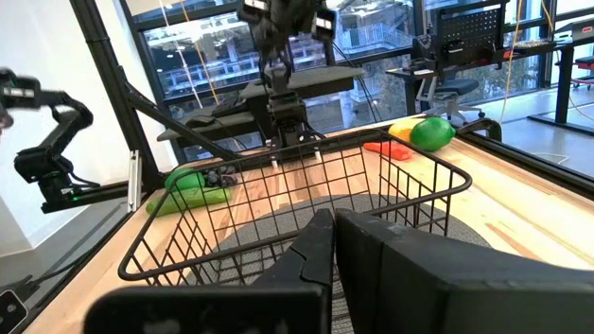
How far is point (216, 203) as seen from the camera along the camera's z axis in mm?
595

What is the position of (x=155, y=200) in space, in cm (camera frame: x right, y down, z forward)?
(-31.5, 7.4, 68.7)

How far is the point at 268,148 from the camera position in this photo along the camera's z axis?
35.07 inches

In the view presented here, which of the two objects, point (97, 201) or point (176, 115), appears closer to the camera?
point (97, 201)

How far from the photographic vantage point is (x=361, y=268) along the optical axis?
0.065m

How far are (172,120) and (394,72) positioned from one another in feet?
7.741

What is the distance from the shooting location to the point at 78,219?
2935 millimetres

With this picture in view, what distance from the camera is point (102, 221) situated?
2772mm

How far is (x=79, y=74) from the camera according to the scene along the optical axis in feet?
9.417

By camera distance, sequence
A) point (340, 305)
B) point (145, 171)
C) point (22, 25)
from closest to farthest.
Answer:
point (340, 305) → point (145, 171) → point (22, 25)

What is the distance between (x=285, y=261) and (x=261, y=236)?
1.322 feet

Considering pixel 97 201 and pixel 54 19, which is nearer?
pixel 97 201

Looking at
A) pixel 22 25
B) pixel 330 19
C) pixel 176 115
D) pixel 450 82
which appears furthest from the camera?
pixel 176 115

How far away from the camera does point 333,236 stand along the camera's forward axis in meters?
0.084

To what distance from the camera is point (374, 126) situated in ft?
2.919

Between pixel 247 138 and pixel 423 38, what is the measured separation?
2898mm

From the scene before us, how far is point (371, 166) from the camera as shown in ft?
2.003

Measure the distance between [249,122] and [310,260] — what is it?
1059mm

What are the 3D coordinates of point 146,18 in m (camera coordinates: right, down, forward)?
(-1.655, -1.631, 3.359)

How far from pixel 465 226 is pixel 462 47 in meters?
2.209

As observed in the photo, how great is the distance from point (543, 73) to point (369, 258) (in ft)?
15.079

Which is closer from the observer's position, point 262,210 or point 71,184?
point 262,210

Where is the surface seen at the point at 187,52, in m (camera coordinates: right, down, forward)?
(-1.239, -1.302, 3.482)
